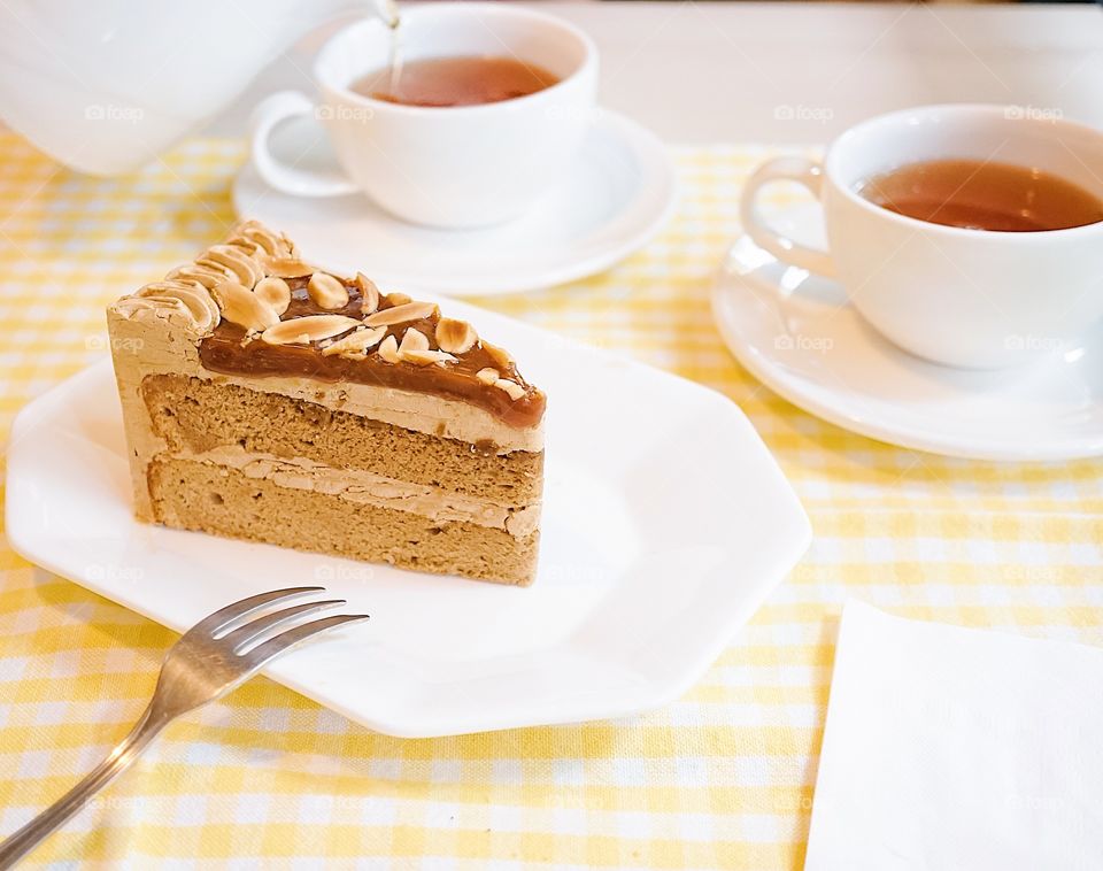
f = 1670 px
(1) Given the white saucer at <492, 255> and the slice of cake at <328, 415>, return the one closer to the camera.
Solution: It's the slice of cake.
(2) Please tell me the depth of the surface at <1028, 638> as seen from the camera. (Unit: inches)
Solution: It's 15.6 in away.
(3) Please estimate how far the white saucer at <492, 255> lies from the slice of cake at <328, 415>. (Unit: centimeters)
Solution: About 12.8 cm, straight-line.
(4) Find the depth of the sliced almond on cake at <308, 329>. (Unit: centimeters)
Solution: Its depth is about 41.0 cm.
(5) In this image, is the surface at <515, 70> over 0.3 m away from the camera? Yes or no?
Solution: yes
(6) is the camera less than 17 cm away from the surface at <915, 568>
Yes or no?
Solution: no
